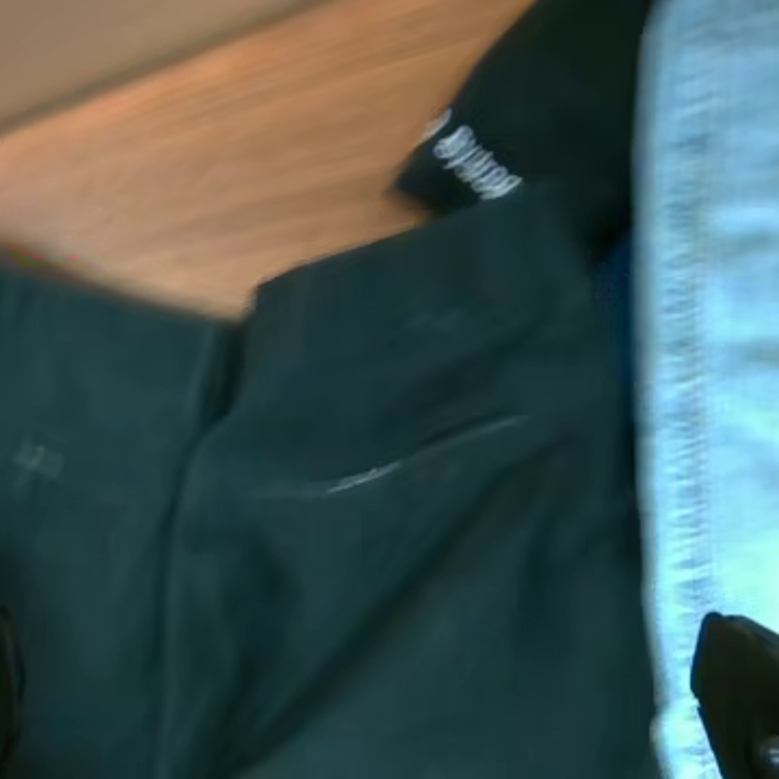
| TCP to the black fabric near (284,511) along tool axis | 8.4 inches |
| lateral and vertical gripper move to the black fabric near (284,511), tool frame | Left by 1.7 inches, then down by 4.9 inches |
